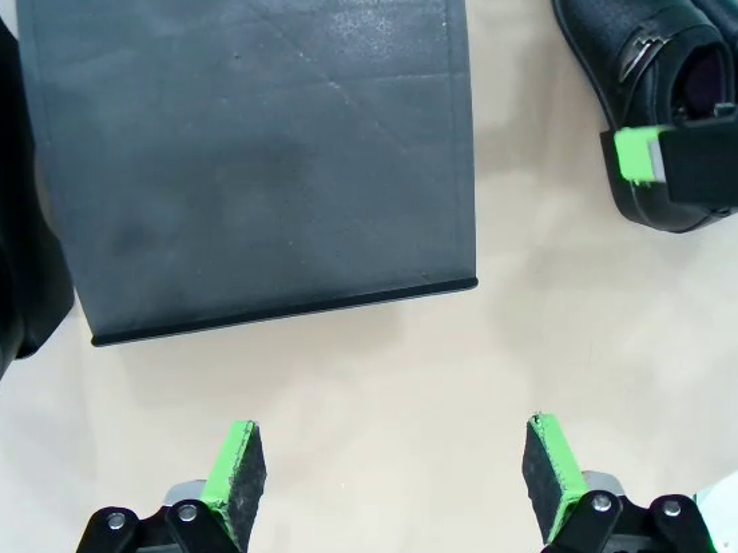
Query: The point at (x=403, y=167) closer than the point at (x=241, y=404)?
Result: yes
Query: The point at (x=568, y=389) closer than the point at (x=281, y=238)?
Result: no
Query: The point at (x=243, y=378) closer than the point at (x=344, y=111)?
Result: no
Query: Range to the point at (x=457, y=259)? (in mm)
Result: The point at (x=457, y=259) sits about 249 millimeters away.
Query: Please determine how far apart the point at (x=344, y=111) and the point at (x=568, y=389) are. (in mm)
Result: Straight line: 264 millimeters.
